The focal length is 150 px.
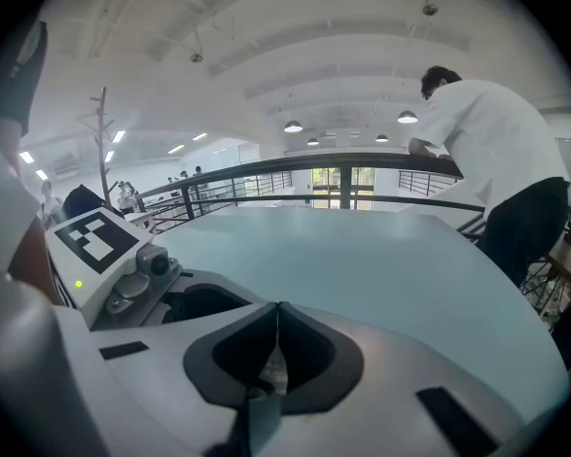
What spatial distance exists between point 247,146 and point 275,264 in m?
5.940

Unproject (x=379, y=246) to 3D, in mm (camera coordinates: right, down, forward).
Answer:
(266, 50, 374)

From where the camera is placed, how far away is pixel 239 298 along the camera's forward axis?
131mm

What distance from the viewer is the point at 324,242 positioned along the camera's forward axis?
42.5cm

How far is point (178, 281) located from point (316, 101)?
565.3 centimetres

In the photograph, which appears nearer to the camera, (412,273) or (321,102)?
(412,273)

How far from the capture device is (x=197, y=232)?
1.851 feet

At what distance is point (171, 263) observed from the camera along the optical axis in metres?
0.120

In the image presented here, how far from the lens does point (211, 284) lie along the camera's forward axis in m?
0.127

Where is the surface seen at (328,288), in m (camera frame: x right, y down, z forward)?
(0.081, 0.112, 0.260)

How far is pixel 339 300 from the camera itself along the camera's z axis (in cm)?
23.0

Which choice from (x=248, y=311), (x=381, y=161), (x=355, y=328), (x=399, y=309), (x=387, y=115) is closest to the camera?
(x=355, y=328)

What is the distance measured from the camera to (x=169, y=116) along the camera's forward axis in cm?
227.1

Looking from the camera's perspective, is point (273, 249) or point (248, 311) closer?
point (248, 311)

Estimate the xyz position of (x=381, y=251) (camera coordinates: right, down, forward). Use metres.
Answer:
(0.257, 0.060, 0.351)

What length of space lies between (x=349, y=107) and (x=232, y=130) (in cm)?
388.9

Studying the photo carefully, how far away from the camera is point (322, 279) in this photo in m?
0.283

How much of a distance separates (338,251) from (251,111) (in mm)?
5495

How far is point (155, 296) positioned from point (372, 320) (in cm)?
27.5

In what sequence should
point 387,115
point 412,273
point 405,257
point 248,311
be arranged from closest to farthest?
point 248,311, point 412,273, point 405,257, point 387,115

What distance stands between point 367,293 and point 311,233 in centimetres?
27.2

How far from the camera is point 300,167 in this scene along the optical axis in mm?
803

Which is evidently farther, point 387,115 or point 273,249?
point 387,115
